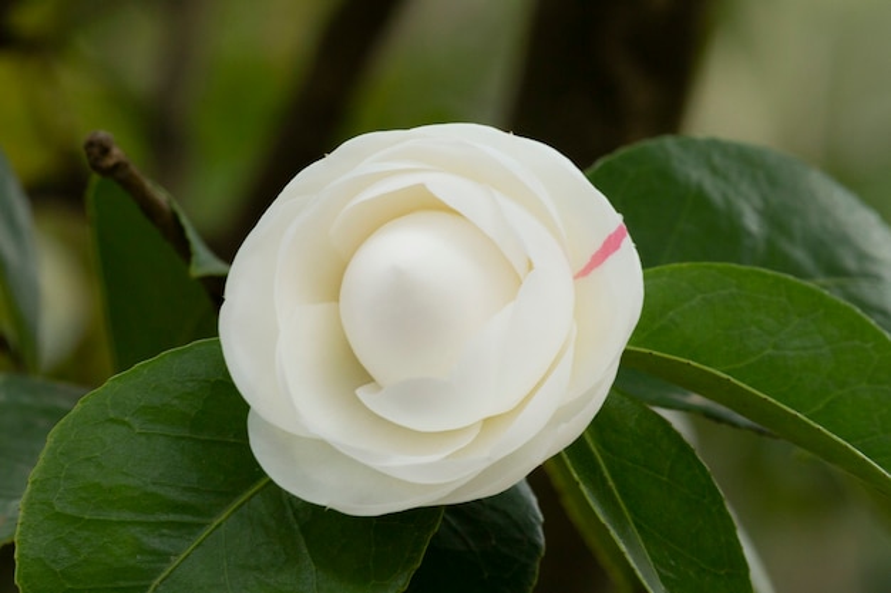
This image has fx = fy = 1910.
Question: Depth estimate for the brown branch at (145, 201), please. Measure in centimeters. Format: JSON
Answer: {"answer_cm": 41.1}

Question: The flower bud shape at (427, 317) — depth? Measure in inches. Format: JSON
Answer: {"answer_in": 12.2}

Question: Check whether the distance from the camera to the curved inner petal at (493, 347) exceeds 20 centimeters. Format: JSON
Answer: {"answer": true}

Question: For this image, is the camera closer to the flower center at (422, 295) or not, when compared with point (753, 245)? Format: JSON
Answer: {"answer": true}

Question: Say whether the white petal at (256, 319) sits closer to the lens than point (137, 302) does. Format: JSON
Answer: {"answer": true}

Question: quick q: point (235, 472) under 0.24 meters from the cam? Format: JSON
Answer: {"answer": false}

